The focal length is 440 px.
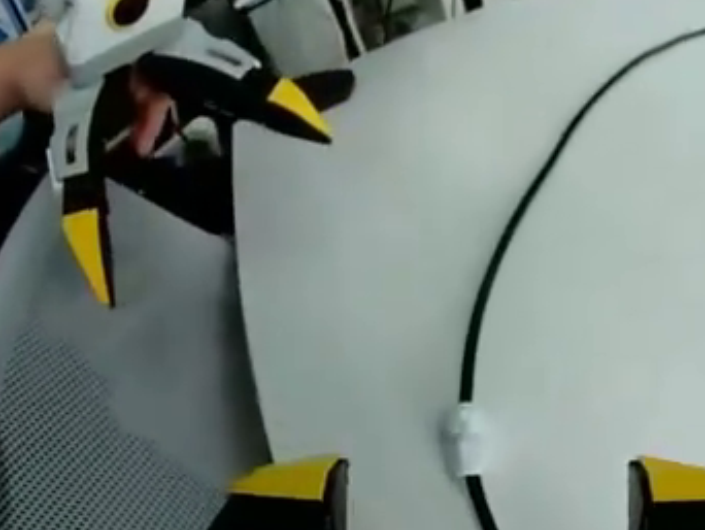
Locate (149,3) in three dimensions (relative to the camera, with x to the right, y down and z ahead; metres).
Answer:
(-0.121, -0.135, 0.188)

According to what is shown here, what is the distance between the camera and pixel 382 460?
0.652ft

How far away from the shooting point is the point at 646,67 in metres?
0.30

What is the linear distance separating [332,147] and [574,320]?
0.27 m

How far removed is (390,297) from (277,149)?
0.804 ft

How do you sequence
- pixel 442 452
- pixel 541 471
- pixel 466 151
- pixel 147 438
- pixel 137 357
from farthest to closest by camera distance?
pixel 466 151, pixel 137 357, pixel 147 438, pixel 442 452, pixel 541 471

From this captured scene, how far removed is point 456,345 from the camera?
0.22 metres

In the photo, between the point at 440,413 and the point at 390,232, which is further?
the point at 390,232

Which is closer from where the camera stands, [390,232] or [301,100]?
[301,100]

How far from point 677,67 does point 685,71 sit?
0.01m

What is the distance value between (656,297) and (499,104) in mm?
222

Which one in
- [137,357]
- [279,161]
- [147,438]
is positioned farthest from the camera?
[279,161]

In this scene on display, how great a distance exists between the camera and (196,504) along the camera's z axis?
215 mm

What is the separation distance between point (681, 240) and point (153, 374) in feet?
1.09

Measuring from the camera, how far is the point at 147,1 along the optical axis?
18.6cm

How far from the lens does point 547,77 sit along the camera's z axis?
339 millimetres

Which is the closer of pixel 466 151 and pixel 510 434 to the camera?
pixel 510 434

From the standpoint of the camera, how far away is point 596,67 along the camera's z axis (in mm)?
324

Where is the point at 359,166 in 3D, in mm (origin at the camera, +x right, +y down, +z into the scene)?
(4, -81, 355)

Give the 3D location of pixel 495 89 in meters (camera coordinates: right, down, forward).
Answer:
(0.122, -0.159, 0.354)

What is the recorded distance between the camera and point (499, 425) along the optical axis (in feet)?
0.60

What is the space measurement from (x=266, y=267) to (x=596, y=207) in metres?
0.23

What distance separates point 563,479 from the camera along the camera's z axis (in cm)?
15.6
